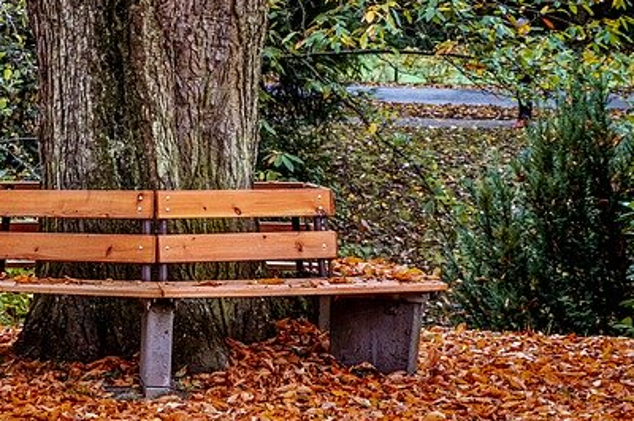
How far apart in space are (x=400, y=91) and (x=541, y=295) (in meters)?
15.6

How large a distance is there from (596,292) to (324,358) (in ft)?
10.1

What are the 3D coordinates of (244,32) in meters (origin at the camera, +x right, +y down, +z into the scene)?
(-0.34, -0.86, 6.37)

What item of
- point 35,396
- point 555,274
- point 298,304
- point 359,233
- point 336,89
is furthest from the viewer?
point 359,233

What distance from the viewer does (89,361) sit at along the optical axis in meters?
6.31

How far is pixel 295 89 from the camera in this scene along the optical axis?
12.2 meters

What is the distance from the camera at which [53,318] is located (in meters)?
6.40

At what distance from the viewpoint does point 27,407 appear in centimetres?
562

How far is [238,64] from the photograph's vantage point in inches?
251

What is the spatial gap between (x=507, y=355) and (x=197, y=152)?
6.61 ft

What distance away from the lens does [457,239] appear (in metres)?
11.7

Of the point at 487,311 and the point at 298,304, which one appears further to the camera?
the point at 487,311

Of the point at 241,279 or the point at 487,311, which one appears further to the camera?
the point at 487,311

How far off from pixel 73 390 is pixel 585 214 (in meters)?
4.18

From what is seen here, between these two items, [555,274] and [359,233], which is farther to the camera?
[359,233]

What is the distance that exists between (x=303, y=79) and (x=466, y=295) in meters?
3.20

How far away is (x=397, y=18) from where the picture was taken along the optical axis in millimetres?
12254

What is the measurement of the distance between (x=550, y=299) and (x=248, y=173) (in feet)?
10.6

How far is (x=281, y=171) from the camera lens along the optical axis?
12.1 meters

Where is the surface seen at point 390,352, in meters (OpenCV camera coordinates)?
(0.34, 0.67, 6.45)

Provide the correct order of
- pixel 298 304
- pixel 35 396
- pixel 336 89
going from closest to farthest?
pixel 35 396 → pixel 298 304 → pixel 336 89

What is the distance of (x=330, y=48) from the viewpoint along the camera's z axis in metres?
11.7

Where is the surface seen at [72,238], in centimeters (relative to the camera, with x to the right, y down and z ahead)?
(-111, 13, 599)
